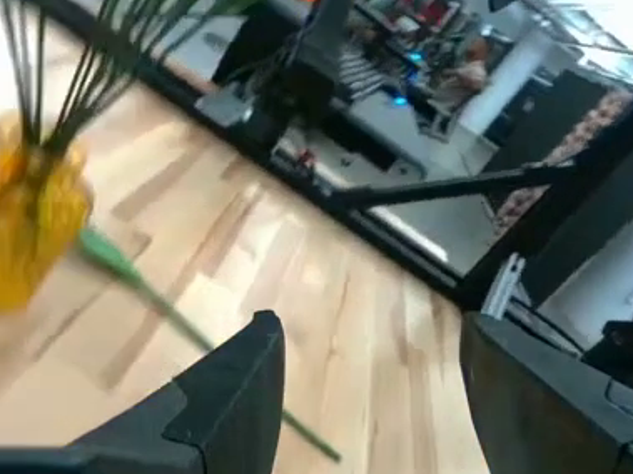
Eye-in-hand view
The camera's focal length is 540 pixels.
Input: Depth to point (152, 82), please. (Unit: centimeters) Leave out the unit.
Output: 67.8
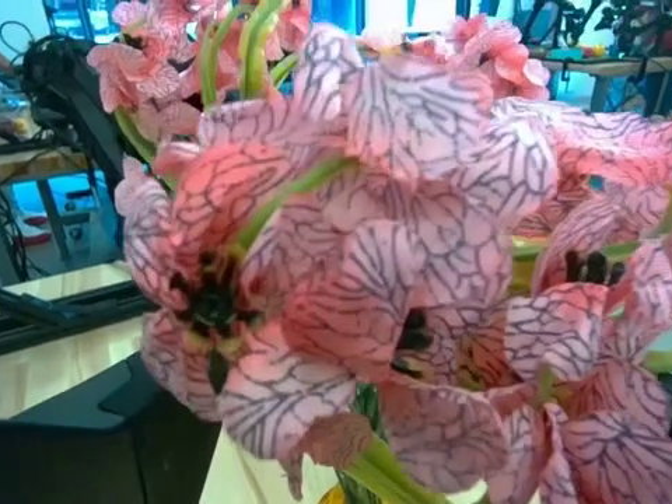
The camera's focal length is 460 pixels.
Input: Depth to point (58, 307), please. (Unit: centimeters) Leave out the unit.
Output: 58.5
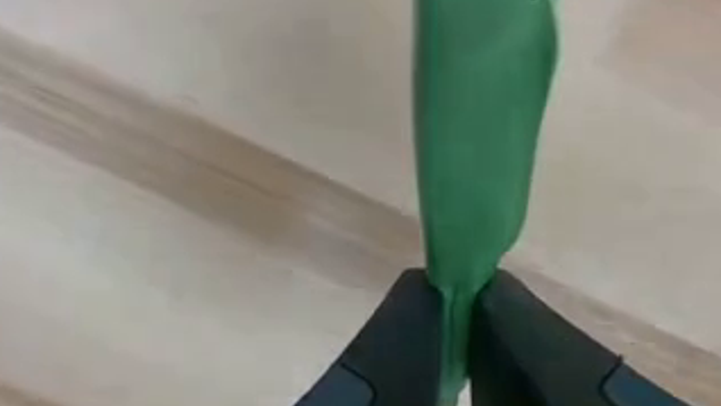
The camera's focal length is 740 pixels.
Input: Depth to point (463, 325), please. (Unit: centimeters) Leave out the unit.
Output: 9.9
